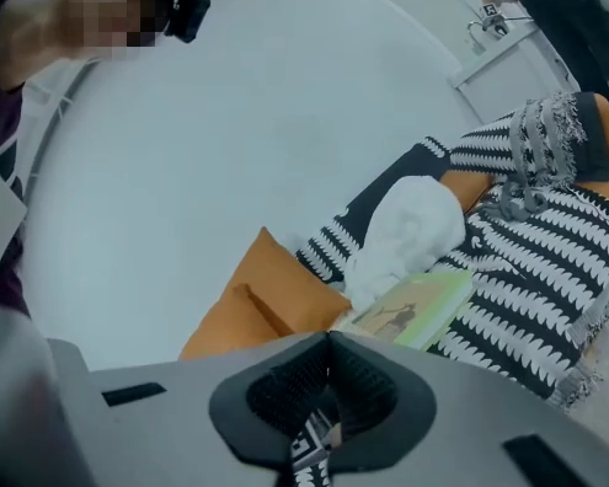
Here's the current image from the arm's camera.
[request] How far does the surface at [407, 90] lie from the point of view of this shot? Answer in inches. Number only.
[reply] 25.4
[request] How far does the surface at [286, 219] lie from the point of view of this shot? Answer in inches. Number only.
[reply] 29.7
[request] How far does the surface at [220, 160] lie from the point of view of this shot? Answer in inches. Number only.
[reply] 28.7
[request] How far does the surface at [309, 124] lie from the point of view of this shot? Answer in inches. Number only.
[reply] 27.4
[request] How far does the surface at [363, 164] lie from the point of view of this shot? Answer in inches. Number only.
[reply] 27.9
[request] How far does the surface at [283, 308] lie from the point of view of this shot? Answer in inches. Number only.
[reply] 20.5
